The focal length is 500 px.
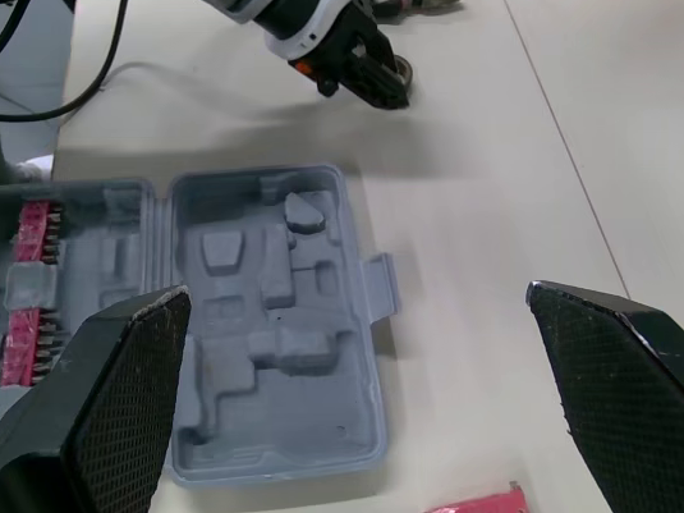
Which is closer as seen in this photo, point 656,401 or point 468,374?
point 656,401

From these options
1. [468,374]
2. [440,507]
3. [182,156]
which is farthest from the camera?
[182,156]

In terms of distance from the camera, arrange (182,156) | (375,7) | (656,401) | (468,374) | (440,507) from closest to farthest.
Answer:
(656,401) < (440,507) < (468,374) < (182,156) < (375,7)

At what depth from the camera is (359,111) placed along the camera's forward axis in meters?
0.404

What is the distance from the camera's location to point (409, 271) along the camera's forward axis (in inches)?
13.46

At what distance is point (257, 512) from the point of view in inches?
10.38

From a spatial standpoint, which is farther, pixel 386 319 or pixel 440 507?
pixel 386 319

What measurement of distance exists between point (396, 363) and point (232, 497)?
0.400 feet

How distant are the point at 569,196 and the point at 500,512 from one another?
23.6 cm

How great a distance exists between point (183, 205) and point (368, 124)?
0.521 ft

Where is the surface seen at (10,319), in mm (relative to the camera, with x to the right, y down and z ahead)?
(-197, 37, 284)

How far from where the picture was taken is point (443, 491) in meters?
0.279

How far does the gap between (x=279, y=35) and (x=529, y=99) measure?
0.229m

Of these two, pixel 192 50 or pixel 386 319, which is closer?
pixel 386 319

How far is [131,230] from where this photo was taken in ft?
1.077

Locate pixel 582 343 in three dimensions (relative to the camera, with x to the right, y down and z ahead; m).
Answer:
(0.040, 0.014, 0.084)

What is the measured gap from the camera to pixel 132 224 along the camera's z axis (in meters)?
0.331

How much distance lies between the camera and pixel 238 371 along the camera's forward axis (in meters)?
0.291

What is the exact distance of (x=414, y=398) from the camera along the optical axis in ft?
0.988

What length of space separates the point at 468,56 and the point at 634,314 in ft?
1.381

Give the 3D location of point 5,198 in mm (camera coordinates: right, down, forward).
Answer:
(-226, -39, 323)

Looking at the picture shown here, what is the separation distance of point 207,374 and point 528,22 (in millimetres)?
428

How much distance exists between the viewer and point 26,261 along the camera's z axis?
1.000ft
